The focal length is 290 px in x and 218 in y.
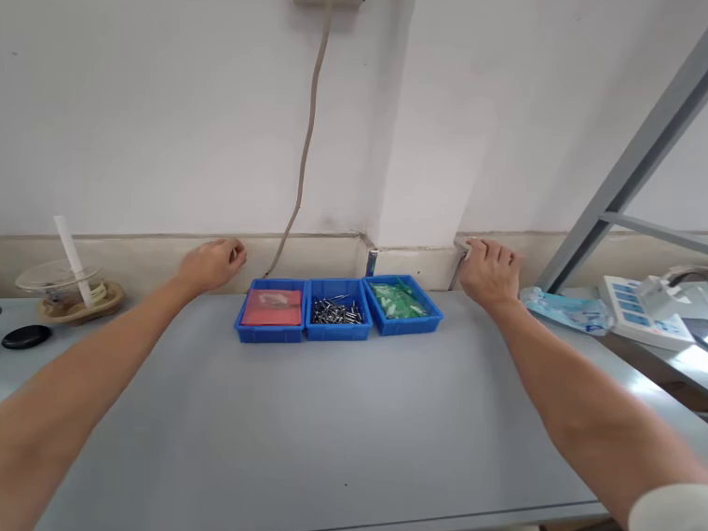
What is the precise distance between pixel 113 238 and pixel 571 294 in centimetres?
95.4

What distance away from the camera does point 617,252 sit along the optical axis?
84.3 cm

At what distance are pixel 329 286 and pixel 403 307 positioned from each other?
0.160 meters

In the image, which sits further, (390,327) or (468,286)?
(468,286)

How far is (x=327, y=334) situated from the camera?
440mm

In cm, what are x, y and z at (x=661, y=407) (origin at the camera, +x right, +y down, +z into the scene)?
(38.6, 23.8, 40.5)

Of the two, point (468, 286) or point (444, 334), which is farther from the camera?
point (468, 286)

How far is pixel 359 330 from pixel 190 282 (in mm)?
265

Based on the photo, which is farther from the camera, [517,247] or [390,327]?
[517,247]

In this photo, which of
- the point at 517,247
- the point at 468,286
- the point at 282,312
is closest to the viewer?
the point at 282,312

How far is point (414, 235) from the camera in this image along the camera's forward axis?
53.4cm

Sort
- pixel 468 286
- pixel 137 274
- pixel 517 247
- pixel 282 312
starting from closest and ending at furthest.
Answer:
pixel 282 312, pixel 468 286, pixel 137 274, pixel 517 247

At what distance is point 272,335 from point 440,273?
0.355m

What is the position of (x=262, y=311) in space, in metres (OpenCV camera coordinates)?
(-0.139, 0.091, 0.441)

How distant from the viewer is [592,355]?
48.6 cm

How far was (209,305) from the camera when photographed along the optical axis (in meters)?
0.522

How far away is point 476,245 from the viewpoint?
0.513 metres

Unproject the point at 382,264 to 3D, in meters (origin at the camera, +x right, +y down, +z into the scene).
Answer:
(0.053, -0.004, 0.569)

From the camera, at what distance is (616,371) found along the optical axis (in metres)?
0.464

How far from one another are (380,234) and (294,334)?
0.869ft

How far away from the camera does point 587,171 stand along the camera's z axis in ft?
1.844

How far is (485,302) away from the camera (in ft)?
1.720

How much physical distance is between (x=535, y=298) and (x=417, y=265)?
0.750ft
